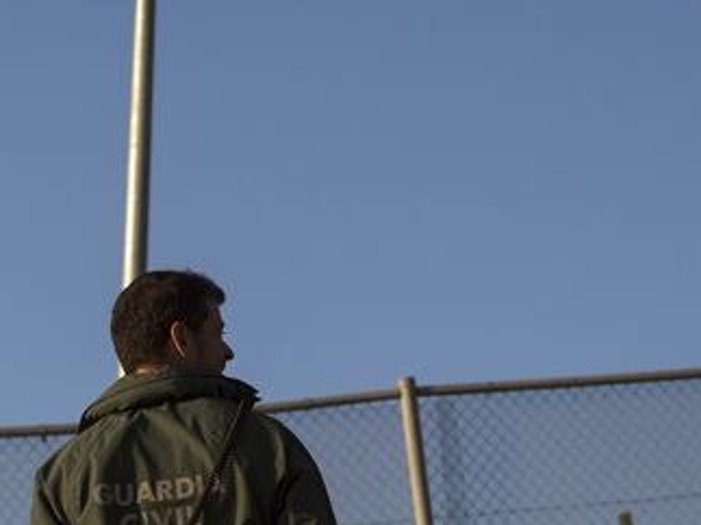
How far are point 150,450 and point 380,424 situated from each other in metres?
5.26

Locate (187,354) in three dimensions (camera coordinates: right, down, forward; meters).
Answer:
(-0.37, 0.21, 5.56)

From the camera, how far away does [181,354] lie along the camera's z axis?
5.55 meters

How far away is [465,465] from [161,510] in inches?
211

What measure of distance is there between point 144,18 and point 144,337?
5177 mm

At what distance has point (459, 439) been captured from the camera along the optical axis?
10.7 m

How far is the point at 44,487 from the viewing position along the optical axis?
5608 millimetres

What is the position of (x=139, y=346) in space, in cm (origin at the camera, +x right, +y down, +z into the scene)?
(-48, 19, 556)

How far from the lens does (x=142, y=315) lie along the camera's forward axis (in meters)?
5.56

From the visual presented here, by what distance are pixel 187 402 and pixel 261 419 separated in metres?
0.17

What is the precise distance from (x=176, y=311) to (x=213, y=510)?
474 millimetres

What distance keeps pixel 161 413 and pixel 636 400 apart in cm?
561

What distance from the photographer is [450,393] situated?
10739 mm

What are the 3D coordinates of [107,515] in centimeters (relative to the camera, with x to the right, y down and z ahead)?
(-54, 56, 542)

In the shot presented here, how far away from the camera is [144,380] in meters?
5.51

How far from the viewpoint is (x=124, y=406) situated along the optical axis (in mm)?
5505

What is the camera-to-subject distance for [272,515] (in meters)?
5.41

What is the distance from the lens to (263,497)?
5.38 metres
